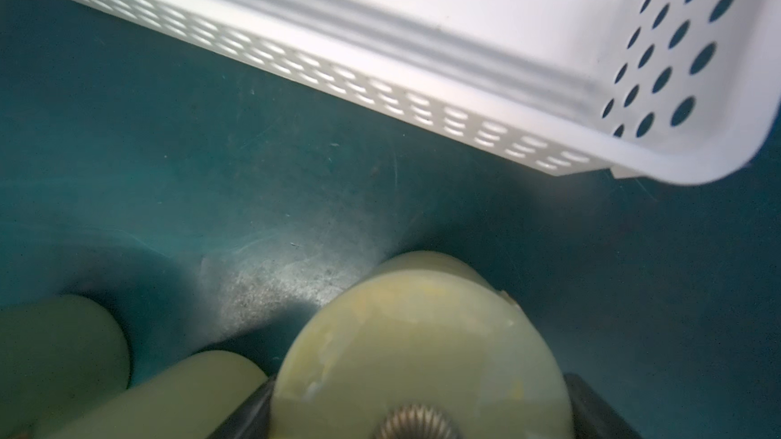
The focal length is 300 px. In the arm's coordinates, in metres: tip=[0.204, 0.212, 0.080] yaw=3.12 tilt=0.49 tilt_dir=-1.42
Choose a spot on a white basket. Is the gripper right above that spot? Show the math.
White basket: pixel (533, 65)
Going straight down, the gripper lands at: (410, 403)
Error right in the picture ~ 0.058 m
Error up in the picture ~ 0.134 m
Picture right, in the arm's axes = (cos(yaw), sin(yaw)) = (cos(3.12), sin(3.12)) = (-1.000, 0.022)
Picture up, in the arm's axes = (-sin(yaw), cos(yaw)) = (-0.022, -1.000)
Move = error right * picture right + error up * picture up = 0.058 * (-1.000, 0.022) + 0.134 * (-0.022, -1.000) = (-0.061, -0.133) m
Goal = tip + move = (0.204, 0.212) + (-0.061, -0.133) = (0.143, 0.079) m
Distance to move = sqrt((-0.061)**2 + (-0.133)**2) = 0.146 m
Lined up (within 0.02 m)? 0.146 >= 0.02, so no
